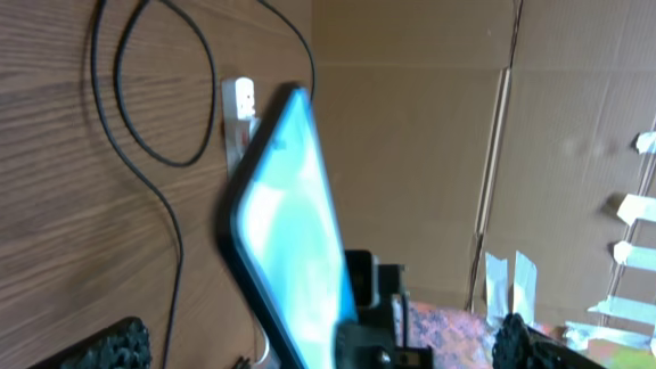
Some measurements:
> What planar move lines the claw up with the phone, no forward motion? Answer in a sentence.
Slide 0.6 in to the left and 0.6 in up.
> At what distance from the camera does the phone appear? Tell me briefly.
Somewhere near 4.5 in.
